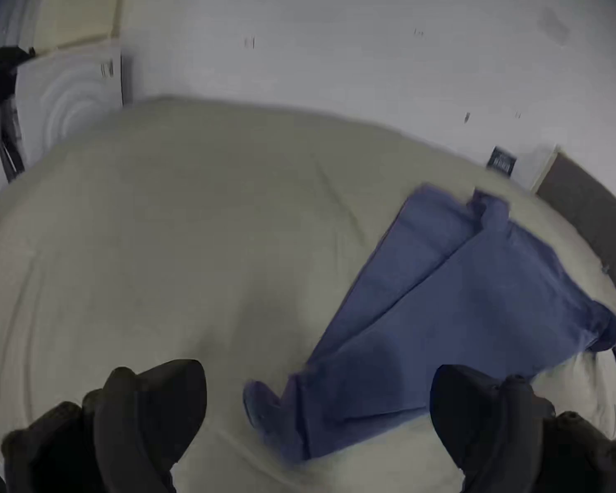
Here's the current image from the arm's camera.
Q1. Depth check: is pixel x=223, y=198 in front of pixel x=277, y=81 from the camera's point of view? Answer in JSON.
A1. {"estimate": true}

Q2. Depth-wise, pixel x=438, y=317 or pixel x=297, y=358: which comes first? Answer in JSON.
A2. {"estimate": "pixel x=297, y=358"}

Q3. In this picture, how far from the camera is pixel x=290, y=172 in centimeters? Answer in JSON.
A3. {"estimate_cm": 34.5}

